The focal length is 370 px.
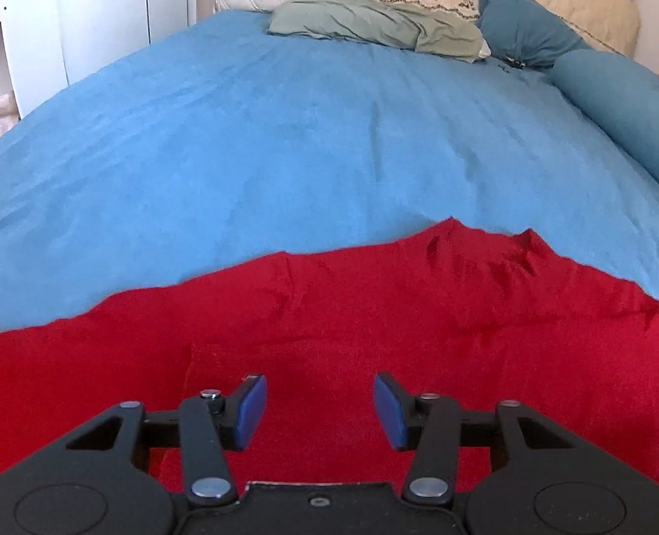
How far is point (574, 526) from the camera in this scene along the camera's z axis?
40 millimetres

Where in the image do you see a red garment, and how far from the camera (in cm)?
(373, 311), 22.2 cm

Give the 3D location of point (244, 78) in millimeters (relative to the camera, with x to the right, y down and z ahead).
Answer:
(-137, -315, 544)

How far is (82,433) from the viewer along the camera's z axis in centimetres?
7.2

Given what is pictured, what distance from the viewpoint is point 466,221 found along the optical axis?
0.31m

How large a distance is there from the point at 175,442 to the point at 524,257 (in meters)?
0.29

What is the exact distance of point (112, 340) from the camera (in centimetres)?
18.7

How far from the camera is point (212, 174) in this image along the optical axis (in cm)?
32.1

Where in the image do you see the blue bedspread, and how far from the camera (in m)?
(273, 143), 0.376 m

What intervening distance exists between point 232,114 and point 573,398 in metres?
0.46

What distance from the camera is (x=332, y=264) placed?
0.814 ft

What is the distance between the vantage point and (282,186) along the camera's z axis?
31.6cm

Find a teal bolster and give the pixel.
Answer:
(644, 123)

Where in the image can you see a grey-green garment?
[373, 24]

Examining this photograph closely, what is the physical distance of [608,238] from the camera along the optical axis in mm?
329

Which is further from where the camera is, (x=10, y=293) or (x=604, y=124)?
(x=604, y=124)

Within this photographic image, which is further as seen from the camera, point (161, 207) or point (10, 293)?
point (161, 207)

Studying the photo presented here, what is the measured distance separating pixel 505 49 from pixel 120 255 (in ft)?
4.40

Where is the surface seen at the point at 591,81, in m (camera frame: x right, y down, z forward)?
(0.674, -0.501, 0.689)

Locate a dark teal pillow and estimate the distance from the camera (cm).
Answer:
(526, 35), 98.2 cm

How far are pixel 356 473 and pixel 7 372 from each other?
215 mm

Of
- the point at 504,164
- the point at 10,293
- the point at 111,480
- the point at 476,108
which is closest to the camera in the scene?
the point at 111,480
